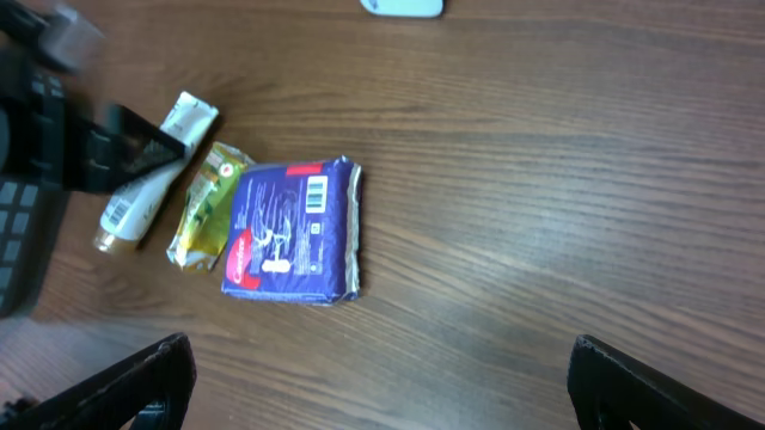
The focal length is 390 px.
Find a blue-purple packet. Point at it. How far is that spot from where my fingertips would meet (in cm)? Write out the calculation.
Where the fingertips would meet: pixel (378, 355), depth ~ 9.5 cm
Blue-purple packet: pixel (293, 232), depth ~ 34.3 cm
Forward = object depth - fingertip depth = 34.3 - 9.5 = 24.8 cm
Right of the fingertips ~ -7.5 cm
Down from the fingertips ~ -1.8 cm
Distance = sqrt(forward**2 + right**2 + down**2) = sqrt(24.8**2 + (-7.5)**2 + (-1.8)**2) = 26.0 cm
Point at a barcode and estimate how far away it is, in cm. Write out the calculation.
Position in the image: (317, 180)
Opposite edges: (316, 176), (316, 213)
Apparent size = 213 - 176 = 37 px
Actual size ~ 3.3 cm
Distance = focal length * actual size / apparent size = 390 * 3.3 / 37 = 34.8 cm
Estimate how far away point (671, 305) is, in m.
0.290
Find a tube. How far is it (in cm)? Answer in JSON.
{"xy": [128, 214], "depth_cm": 43.7}
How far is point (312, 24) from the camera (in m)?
0.441
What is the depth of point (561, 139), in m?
0.333
